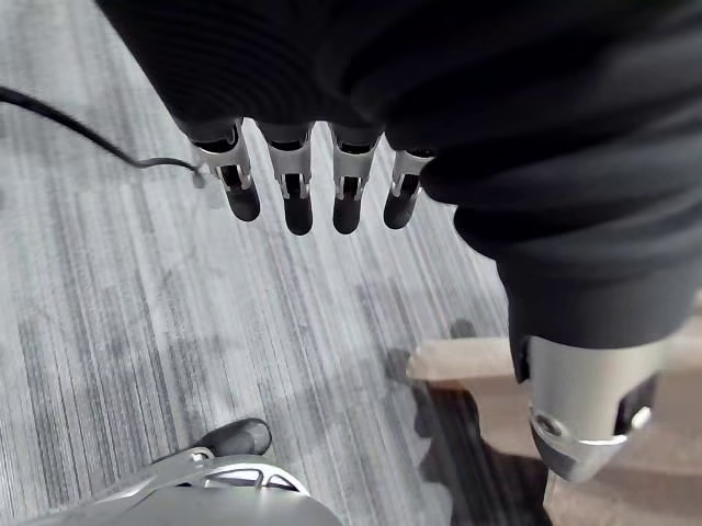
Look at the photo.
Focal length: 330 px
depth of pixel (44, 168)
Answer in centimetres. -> around 55 centimetres
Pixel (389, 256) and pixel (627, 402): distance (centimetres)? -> around 61 centimetres
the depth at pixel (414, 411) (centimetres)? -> around 63 centimetres
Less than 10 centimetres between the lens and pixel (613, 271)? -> yep
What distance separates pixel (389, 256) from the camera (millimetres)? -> around 697 millimetres
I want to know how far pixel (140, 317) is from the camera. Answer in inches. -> around 21 inches
